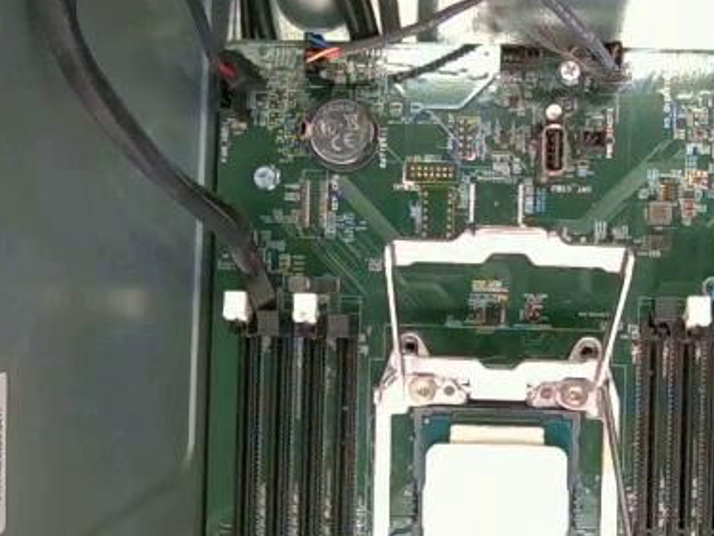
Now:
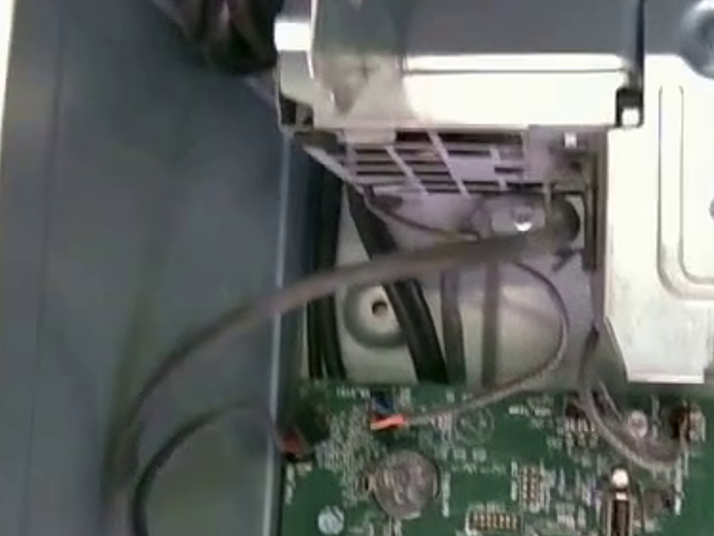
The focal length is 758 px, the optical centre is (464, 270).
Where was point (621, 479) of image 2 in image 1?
[554, 111]
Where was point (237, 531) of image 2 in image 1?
[173, 148]
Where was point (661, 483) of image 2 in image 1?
[593, 128]
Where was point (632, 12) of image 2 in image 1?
out of view
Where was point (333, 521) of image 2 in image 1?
[269, 177]
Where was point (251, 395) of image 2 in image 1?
[184, 22]
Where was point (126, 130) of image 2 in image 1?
out of view
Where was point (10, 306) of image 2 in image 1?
out of view
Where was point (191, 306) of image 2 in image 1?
out of view
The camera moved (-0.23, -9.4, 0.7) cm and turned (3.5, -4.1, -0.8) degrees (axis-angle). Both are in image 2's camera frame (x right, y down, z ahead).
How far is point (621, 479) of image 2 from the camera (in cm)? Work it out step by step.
Same point in image 1: (554, 111)
Lens distortion: small
With the camera's turn undone = (554, 111) rotated by (-3.5, 4.1, 0.8) degrees = (610, 159)
Disparity in y = 159 - 479 = -320 px
Pixels from centre = 159 - 270 = -111 px
Depth = (focal length * move down - pixels from centre * move ahead) / disparity = (758 * (-9.4) - (-111) * 0.7) / (-320) = (-7125.2 - (-77.7)) / (-320) = -7047.5 / (-320) = 22.0 cm
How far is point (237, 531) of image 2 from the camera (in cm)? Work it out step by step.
Same point in image 1: (173, 148)
Lens distortion: small
With the camera's turn undone = (173, 148) rotated by (-3.5, 4.1, 0.8) degrees = (237, 194)
Disparity in y = 194 - 531 = -337 px
Pixels from centre = 194 - 270 = -76 px
Depth = (focal length * move down - pixels from centre * move ahead) / disparity = (758 * (-9.4) - (-76) * 0.7) / (-337) = (-7125.2 - (-53.2)) / (-337) = -7072 / (-337) = 21.0 cm
